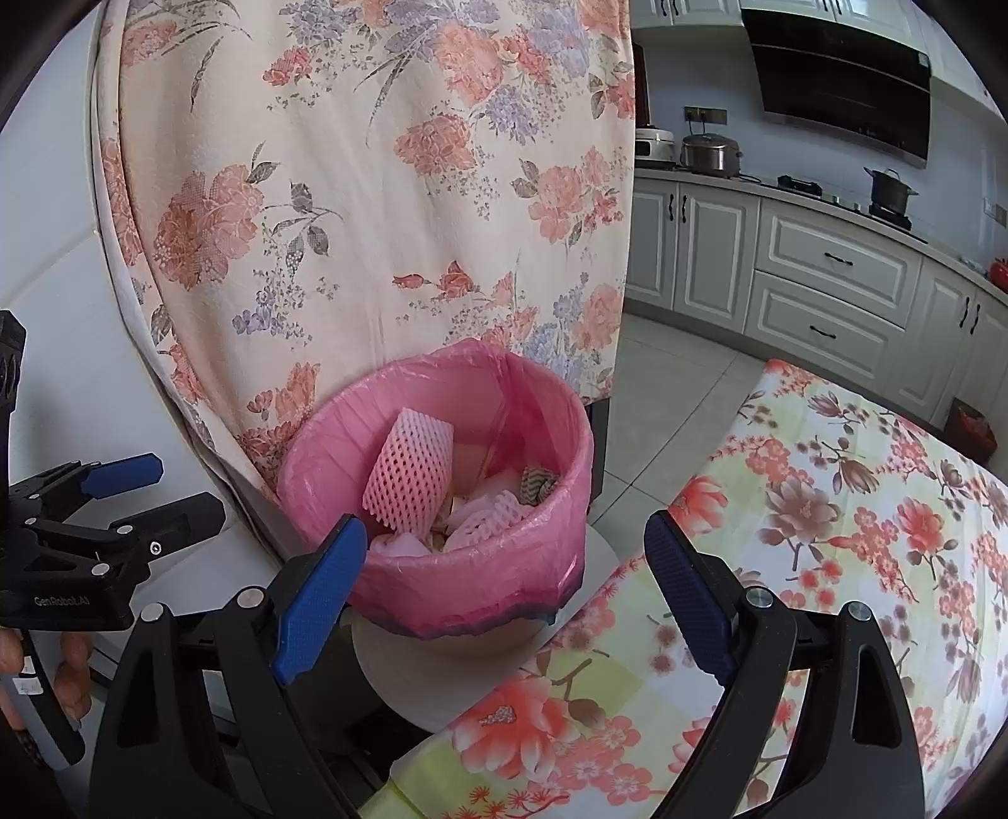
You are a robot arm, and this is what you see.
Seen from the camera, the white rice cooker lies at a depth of 146.9 centimetres.
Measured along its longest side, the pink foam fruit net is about 11.8 centimetres.
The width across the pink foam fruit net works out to 7.5 centimetres.
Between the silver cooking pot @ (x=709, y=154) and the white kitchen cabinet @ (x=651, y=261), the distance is 62.8 centimetres.
